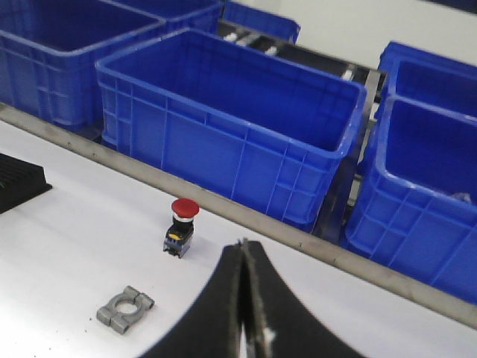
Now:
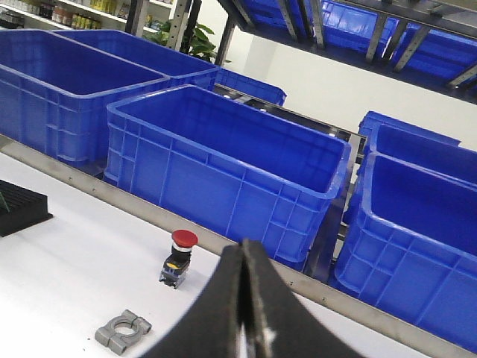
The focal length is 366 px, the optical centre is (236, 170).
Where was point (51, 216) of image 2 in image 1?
[50, 187]
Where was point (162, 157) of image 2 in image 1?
[159, 118]
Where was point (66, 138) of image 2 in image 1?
[59, 100]
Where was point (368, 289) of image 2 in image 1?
[381, 249]
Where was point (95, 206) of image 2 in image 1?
[96, 172]
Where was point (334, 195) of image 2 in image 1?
[345, 152]
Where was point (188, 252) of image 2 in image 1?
[190, 222]
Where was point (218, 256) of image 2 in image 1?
[225, 219]
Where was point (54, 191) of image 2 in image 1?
[53, 158]
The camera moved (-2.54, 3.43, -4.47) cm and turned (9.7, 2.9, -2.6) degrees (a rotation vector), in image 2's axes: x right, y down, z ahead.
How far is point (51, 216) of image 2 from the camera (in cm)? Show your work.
Match in image 1: (50, 187)
Lens distortion: small
With the camera's turn undone = (50, 187) rotated by (-9.7, -2.9, 2.6) degrees = (20, 242)
Disparity in x = 20 - 51 = -31 px
Pixels from centre = 20 - 236 = -216 px
Depth = (focal length × move right - pixels from centre × move ahead) / disparity = (366 × (-2.54) - (-216) × (-4.47)) / (-31) = (-929.64 - 965.52) / (-31) = -1895.16 / (-31) = 61.1 cm
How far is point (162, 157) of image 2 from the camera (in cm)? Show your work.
Match in image 1: (159, 118)
Lens distortion: small
With the camera's turn undone = (159, 118) rotated by (-9.7, -2.9, 2.6) degrees = (141, 176)
Disparity in x = 141 - 162 = -21 px
Pixels from centre = 141 - 236 = -95 px
Depth = (focal length × move right - pixels from centre × move ahead) / disparity = (366 × (-2.54) - (-95) × (-4.47)) / (-21) = (-929.64 - 424.65) / (-21) = -1354.29 / (-21) = 64.5 cm
